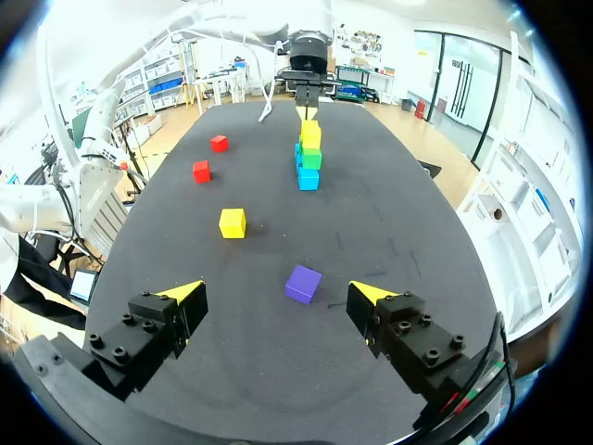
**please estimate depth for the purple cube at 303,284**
19.1 centimeters.

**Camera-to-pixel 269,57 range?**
291.4 centimeters or so.

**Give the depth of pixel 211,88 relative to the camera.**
Somewhere near 282.6 centimeters.

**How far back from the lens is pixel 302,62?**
The depth is 26.9 centimeters.

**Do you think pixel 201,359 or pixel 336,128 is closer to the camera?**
That would be pixel 201,359.

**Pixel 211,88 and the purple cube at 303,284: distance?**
It's about 380.2 centimeters.

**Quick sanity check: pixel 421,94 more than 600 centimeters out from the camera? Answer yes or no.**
no

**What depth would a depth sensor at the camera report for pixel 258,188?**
It's 34.0 centimeters away.

